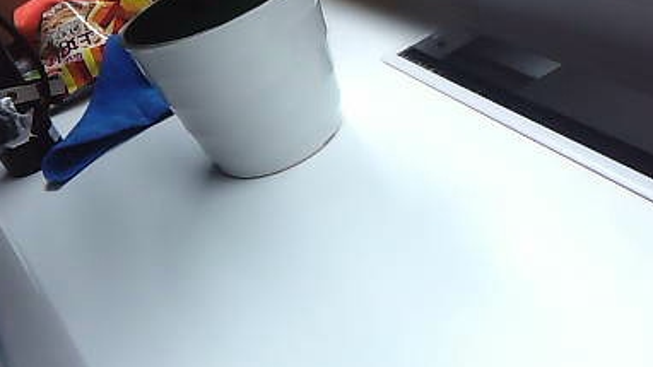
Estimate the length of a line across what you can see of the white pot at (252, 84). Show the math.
True size ~ 11.5 cm
Opposite edges: (179, 119), (325, 41)
Apparent size = sqrt((325 - 179)**2 + (119 - 41)**2) = 166 px
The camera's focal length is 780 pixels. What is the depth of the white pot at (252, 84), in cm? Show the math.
Depth = focal length * true size / apparent size = 780 * 11.5 / 166 = 54.0 cm
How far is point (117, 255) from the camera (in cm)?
59.1
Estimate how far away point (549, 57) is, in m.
0.617
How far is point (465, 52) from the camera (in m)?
0.675
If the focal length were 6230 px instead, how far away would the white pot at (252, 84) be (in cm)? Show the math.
Depth = focal length * true size / apparent size = 6230 * 11.5 / 166 = 431.6 cm
